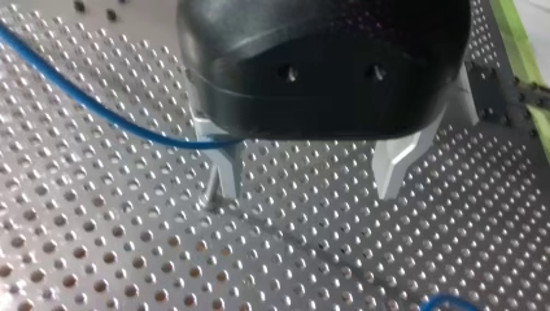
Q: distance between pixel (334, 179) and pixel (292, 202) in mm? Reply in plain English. Close to 49 mm.
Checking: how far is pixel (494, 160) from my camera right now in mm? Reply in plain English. It's about 432 mm away.
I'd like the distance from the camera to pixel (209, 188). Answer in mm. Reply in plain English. Roughly 298 mm.
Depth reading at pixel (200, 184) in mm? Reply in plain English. Roughly 323 mm from the viewpoint.
